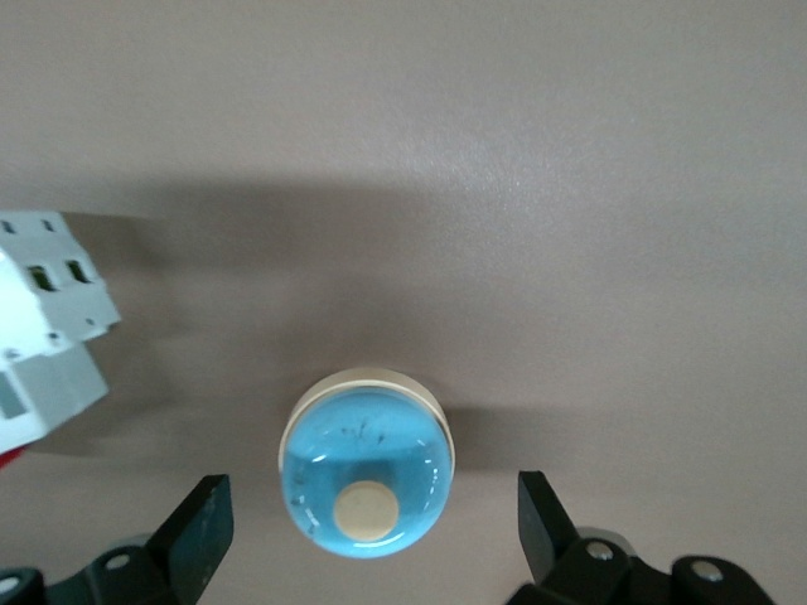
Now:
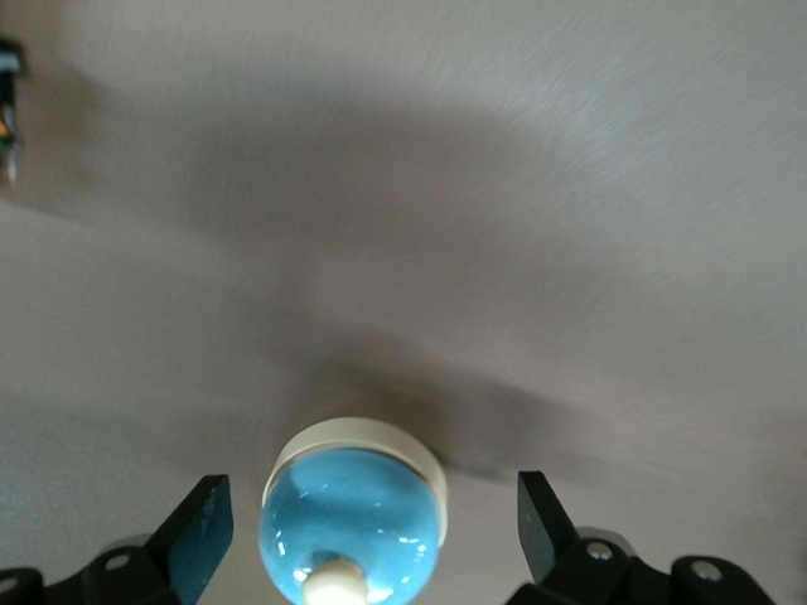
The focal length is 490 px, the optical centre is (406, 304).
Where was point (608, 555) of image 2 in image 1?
on the gripper
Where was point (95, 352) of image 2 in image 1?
out of view
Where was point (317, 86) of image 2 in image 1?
[34, 553]
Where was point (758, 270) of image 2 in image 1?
[380, 566]
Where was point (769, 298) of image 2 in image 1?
[397, 579]
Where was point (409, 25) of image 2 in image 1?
[82, 502]
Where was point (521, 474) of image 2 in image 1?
on the gripper
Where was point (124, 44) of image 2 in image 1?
out of view
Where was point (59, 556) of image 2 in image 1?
out of view
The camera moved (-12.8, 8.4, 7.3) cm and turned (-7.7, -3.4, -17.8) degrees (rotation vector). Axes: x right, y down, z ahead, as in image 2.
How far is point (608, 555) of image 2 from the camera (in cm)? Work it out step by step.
In image 1: it moves with the camera, so can't triangulate
Depth by eye ≈ 10.1 cm
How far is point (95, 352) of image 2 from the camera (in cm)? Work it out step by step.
In image 1: out of view, so can't triangulate
Depth by eye ≈ 16.5 cm
